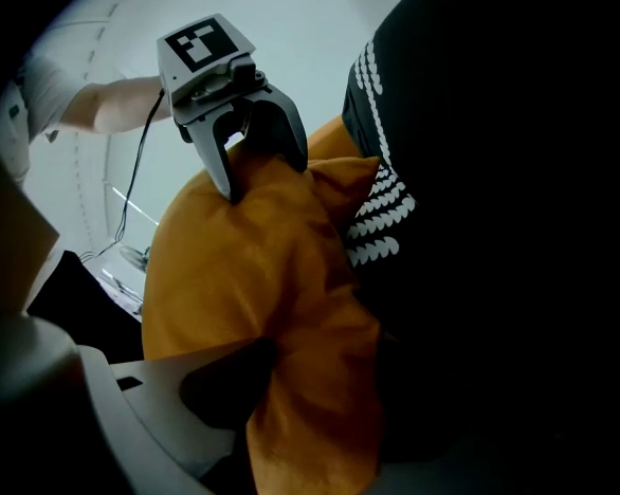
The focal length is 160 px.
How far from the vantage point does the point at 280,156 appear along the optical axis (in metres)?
0.18

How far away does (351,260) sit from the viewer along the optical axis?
270 mm

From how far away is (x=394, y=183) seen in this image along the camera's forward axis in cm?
34.2

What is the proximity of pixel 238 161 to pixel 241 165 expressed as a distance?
1.1 cm

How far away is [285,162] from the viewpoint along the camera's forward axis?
6.96 inches

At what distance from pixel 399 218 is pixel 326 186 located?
0.514ft

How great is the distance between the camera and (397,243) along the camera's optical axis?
0.24 meters

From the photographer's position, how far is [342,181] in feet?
0.71

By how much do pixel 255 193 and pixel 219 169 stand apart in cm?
4.0

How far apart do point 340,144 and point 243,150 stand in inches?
18.40

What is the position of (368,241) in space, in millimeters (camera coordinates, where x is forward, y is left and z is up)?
(281, -107, 11)

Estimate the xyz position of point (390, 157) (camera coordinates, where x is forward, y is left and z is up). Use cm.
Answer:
(30.2, -17.4, 20.1)

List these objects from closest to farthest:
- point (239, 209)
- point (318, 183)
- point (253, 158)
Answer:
point (239, 209) < point (253, 158) < point (318, 183)

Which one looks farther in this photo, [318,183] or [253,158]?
[318,183]

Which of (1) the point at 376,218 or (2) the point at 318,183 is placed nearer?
(2) the point at 318,183

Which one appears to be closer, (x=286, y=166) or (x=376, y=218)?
(x=286, y=166)

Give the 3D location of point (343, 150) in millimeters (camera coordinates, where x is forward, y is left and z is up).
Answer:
(543, -120, 363)

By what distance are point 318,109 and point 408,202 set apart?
3.524 feet

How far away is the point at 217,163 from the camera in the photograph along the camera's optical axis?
0.409ft

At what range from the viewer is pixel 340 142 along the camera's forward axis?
522mm

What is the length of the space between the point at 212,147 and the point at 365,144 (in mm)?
492

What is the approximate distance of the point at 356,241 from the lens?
0.969ft

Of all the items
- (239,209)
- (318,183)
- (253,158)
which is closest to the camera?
(239,209)
